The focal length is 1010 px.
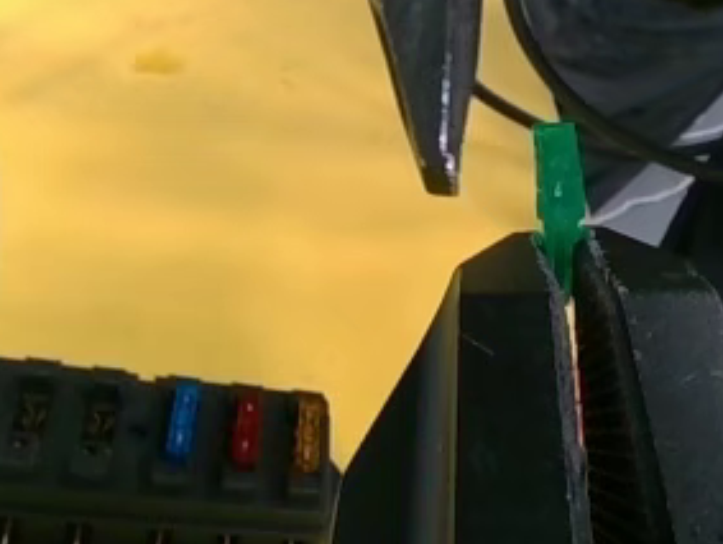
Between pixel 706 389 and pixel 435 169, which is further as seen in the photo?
pixel 435 169

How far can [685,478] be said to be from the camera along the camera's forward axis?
0.206 feet

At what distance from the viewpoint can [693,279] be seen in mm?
77

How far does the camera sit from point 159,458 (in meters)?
0.23

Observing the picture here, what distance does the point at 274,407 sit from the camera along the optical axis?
0.25 meters

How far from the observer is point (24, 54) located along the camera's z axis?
0.37 m

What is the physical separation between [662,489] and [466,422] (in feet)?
0.04

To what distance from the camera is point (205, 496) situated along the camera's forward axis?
229 mm

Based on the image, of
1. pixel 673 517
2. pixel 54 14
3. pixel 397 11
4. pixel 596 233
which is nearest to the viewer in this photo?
pixel 673 517

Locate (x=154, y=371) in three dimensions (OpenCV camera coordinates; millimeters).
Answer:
(-55, 26, 282)

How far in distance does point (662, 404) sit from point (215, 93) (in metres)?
0.33

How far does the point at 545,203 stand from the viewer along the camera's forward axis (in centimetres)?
9.9

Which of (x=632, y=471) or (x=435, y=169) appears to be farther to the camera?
(x=435, y=169)

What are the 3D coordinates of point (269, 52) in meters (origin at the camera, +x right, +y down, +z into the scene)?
(-0.037, -0.089, 0.406)

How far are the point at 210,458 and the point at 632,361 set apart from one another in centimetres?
17.5

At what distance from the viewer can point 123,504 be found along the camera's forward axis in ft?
0.74

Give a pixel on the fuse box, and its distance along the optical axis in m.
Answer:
(108, 473), 0.227 m
